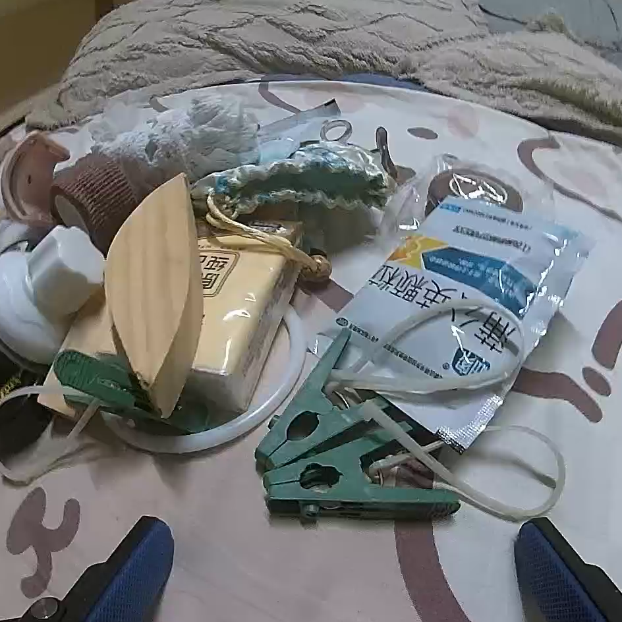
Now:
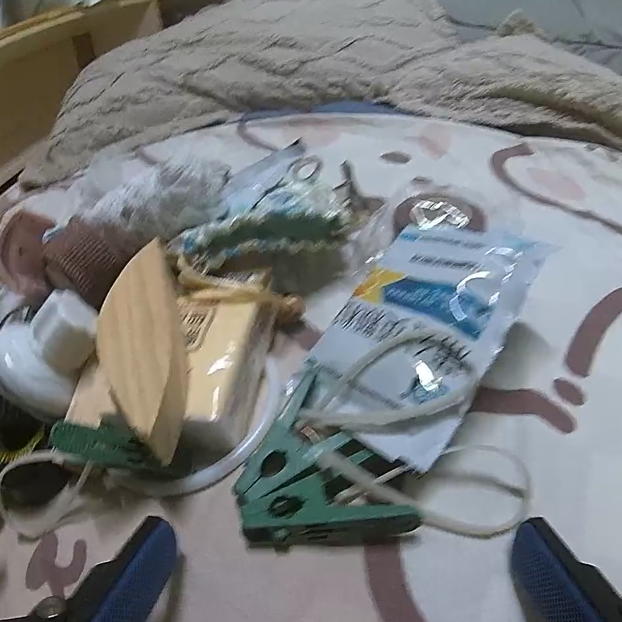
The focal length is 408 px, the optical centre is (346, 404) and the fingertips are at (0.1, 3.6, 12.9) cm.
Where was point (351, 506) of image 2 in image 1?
[389, 480]
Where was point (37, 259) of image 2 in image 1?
[45, 190]
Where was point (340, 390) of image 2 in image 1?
[376, 354]
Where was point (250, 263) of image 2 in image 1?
[280, 214]
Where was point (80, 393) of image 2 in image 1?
[73, 337]
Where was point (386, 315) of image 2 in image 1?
[428, 282]
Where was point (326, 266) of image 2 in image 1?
[356, 228]
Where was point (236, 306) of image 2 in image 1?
[261, 256]
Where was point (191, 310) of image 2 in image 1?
[212, 253]
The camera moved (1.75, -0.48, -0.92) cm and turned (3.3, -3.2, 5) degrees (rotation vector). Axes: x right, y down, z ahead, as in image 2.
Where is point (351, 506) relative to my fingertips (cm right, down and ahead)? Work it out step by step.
In image 1: (389, 480)
Lens distortion: small
Corrected for the turn = (389, 480) rotated by (-3.3, 3.2, -5) degrees = (421, 500)
Disparity in x = 421 - 351 = 70 px
Pixels from centre = 421 - 346 = 75 px
Depth = (focal length · move right - pixels from centre · move ahead) / disparity = (408 · 1.75 - 75 · (-0.92)) / 70 = (714 - (-69)) / 70 = 783 / 70 = 11.2 cm
Right of the camera = (x - centre x) · depth / focal length = (351 - 346) · 11.2 / 408 = 0.1 cm
Down from the camera = (y - centre y) · depth / focal length = (506 - 404) · 11.2 / 408 = 2.8 cm
Offset = (right, down, depth) - fingertips = (0.1, 2.8, 11.2) - (0.1, 3.6, 12.9) = (0.0, -0.8, -1.7) cm
Between the fingers? maybe
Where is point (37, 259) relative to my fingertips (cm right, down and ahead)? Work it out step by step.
In image 1: (45, 190)
Lens distortion: too large to triangulate
Estimated depth ≈ 14.7 cm
Right of the camera ≈ -15.1 cm
Down from the camera ≈ -7.1 cm
Offset = (right, down, depth) - fingertips = (-15.1, -7.1, 14.7) - (0.1, 3.6, 12.9) = (-15.2, -10.7, 1.8) cm
Between the fingers? no
